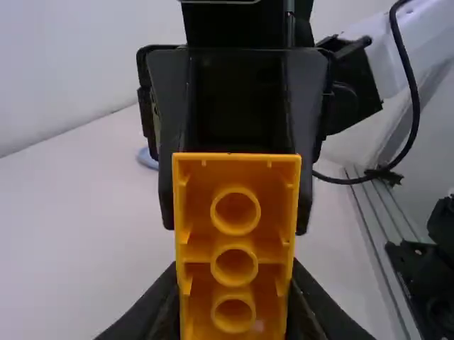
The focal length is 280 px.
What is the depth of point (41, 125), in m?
0.536
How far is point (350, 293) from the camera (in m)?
0.435
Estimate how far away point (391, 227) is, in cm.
60.6
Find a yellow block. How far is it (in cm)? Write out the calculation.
Position in the image: (235, 200)
Edge pixels: (176, 246), (294, 246)
Apparent size = 294 − 176 = 118 px
Physical size ≈ 3.0 cm
Depth = focal length × physical size ÷ apparent size = 280 × 3.0 ÷ 118 = 7.1 cm
